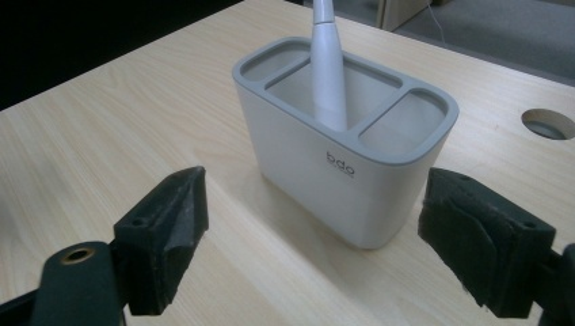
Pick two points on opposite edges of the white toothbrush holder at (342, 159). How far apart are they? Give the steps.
Real span ≈ 13.0 cm
Edge pixels: (283, 190), (382, 65)
Span in the image = sqrt((382 - 283)^2 + (190 - 65)^2) = 159 px
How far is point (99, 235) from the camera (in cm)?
26.7
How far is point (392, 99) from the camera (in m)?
0.182
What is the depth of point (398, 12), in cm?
145.9
